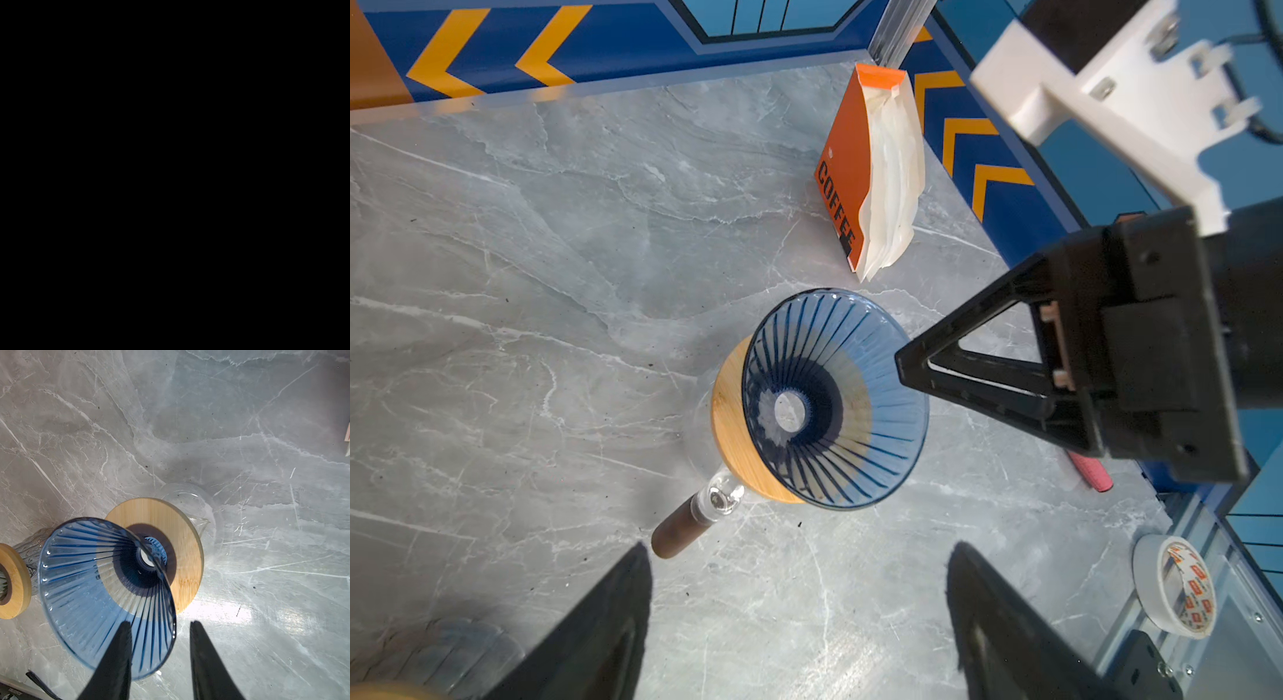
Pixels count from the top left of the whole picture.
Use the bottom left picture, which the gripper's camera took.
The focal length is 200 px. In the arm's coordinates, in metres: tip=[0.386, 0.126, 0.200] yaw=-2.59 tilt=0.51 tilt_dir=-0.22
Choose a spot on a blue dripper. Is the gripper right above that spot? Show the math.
Blue dripper: pixel (103, 592)
Spot straight below the gripper: (172, 614)
Offset right in the image: about -0.069 m
Offset up in the image: about -0.013 m, after correcting for the viewing angle (in raw pixels, the point is above the landing spot)
Image right, in the arm's axes = (cos(yaw), sin(yaw)) = (cos(-2.59), sin(-2.59)) = (-0.852, -0.524)
Image up, in the arm's axes = (-sin(yaw), cos(yaw)) = (0.524, -0.852)
Move = offset right * image right + offset up * image up = -0.069 * (-0.852, -0.524) + (-0.013) * (0.524, -0.852) = (0.052, 0.047) m
New position = tip + move = (0.386, 0.126) + (0.052, 0.047) = (0.438, 0.173) m
Length of the move = sqrt(0.052^2 + 0.047^2) = 0.070 m
Lined up (within 0.02 m)? 0.070 >= 0.02, so no
